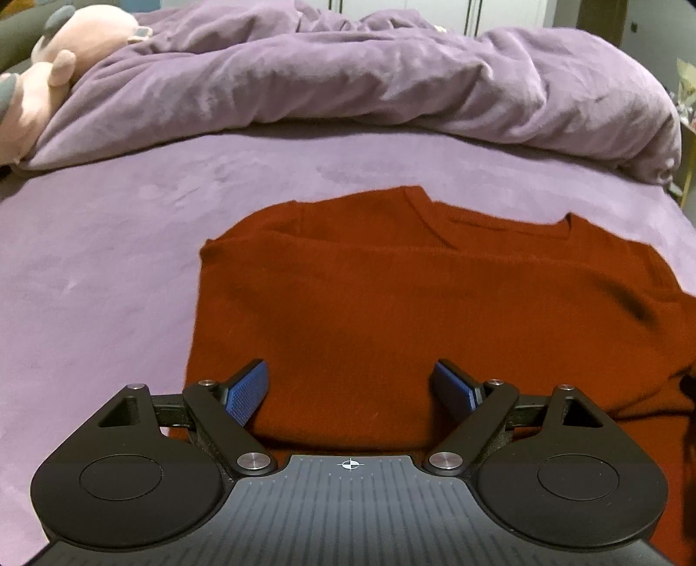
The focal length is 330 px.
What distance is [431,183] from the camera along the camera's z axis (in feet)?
1.057

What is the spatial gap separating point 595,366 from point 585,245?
15.1cm

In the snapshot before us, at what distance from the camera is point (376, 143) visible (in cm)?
38.6

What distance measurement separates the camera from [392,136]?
40.3cm

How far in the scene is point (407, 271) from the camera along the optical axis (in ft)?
0.674

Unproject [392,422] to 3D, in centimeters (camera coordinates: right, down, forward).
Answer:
(2.0, 6.2, 14.1)

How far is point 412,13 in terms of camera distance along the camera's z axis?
0.646 m

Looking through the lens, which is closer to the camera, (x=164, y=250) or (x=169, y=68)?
(x=164, y=250)

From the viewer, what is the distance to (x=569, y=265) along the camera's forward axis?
20.7 centimetres

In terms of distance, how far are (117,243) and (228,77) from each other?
267 mm

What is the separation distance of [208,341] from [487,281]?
0.176m

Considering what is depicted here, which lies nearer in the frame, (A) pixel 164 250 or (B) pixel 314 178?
(A) pixel 164 250

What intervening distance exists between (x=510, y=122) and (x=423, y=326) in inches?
14.99

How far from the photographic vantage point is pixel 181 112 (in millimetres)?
367

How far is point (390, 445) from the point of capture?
0.135m

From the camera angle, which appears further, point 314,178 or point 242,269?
point 314,178

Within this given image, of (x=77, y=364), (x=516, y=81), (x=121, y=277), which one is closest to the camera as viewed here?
(x=77, y=364)

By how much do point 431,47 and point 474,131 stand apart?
0.139 meters

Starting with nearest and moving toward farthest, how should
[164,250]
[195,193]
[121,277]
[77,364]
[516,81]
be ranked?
1. [77,364]
2. [121,277]
3. [164,250]
4. [195,193]
5. [516,81]

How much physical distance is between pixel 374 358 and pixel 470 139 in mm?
391

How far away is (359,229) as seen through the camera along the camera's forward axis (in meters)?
0.252

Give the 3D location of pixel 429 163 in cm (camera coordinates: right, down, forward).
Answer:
(9.6, -14.6, 35.6)

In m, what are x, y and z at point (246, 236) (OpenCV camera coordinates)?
(-0.072, -0.036, 0.222)
